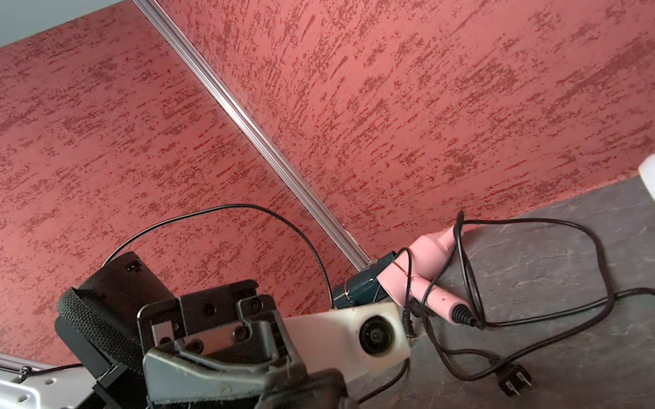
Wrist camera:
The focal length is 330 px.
As for the surface at (96, 204) and the surface at (461, 35), the farther away is the surface at (96, 204).
In the depth comparison of the surface at (347, 111) and the surface at (518, 357), the closer one is the surface at (518, 357).
The surface at (79, 198) lies at roughly 711 mm from the camera.
By my estimate, the surface at (554, 207) is 505 mm from the camera.
Measured from the camera, the surface at (314, 284) is 904 mm away.
The real-world distance between the surface at (461, 35) and the surface at (518, 357) is approximately 396 mm.
The 3D distance between the surface at (79, 198) and the surface at (314, 284) comes to 587 mm.
